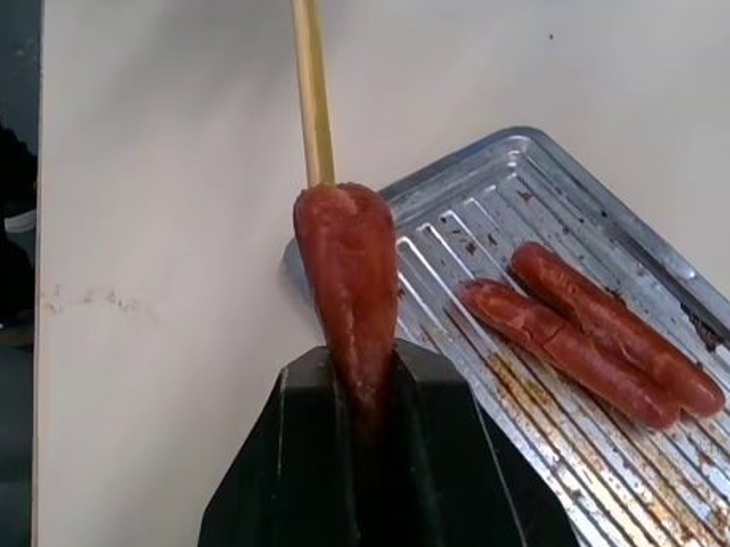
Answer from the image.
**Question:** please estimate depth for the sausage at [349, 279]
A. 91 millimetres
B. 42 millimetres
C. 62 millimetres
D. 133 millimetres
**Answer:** A

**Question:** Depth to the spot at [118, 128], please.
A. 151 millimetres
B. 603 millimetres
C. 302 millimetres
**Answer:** C

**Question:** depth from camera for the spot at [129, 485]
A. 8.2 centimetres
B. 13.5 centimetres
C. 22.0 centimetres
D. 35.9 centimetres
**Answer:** C

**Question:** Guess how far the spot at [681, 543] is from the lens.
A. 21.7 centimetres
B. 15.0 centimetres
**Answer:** A

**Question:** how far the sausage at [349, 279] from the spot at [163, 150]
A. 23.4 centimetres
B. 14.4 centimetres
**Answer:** A

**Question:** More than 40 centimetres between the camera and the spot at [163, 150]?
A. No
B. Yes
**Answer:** A

